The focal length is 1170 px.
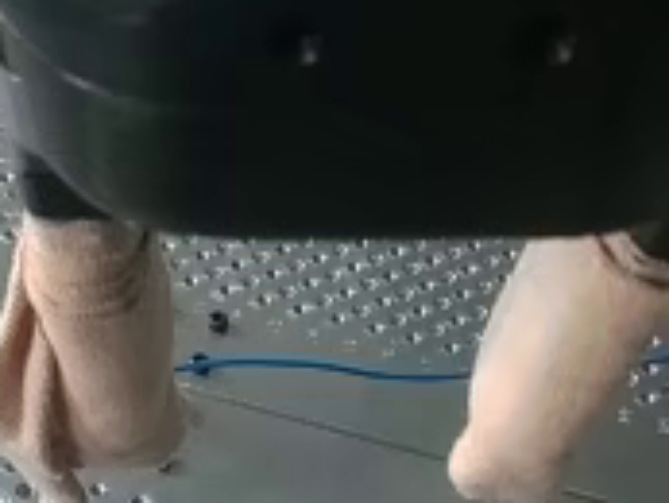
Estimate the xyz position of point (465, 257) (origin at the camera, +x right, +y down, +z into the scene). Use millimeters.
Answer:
(72, 3, 652)

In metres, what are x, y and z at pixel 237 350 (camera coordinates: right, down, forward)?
(-0.048, 0.049, 0.576)

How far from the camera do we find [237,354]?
57.4cm

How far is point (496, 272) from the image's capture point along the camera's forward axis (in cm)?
64.6

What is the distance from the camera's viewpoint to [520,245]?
26.10 inches

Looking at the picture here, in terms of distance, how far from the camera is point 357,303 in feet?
2.011

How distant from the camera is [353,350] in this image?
58.7 cm

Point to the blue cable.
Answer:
(342,369)

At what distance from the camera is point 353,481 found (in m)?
0.528

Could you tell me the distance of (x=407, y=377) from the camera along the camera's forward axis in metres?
0.578

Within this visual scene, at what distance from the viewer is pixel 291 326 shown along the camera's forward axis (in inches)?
23.36

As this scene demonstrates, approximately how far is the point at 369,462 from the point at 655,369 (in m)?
0.165
